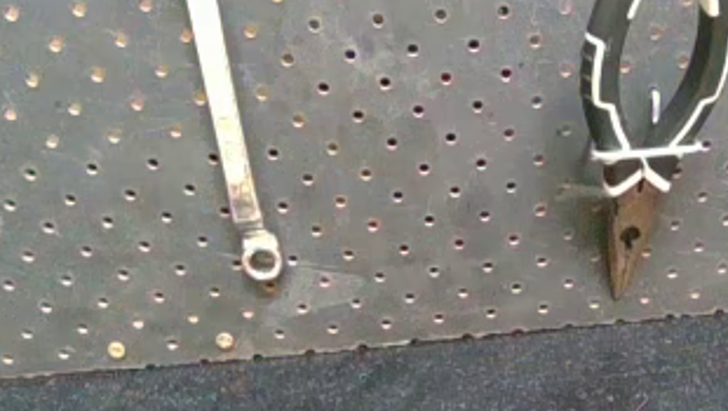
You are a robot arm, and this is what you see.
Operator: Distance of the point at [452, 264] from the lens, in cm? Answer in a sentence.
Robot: Relative to the camera, the point at [452, 264] sits at a depth of 36.2 cm.
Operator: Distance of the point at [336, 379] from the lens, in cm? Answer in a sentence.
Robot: Relative to the camera, the point at [336, 379] sits at a depth of 36.2 cm.
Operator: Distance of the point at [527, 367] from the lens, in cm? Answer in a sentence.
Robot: Relative to the camera, the point at [527, 367] sits at a depth of 34.9 cm.
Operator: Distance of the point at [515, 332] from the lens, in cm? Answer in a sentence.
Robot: Relative to the camera, the point at [515, 332] sits at a depth of 37.3 cm.
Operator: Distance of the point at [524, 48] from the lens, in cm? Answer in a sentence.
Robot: Relative to the camera, the point at [524, 48] sits at a depth of 32.1 cm.
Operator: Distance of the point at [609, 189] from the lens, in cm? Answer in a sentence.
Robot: Relative to the camera, the point at [609, 189] sits at a depth of 31.3 cm.
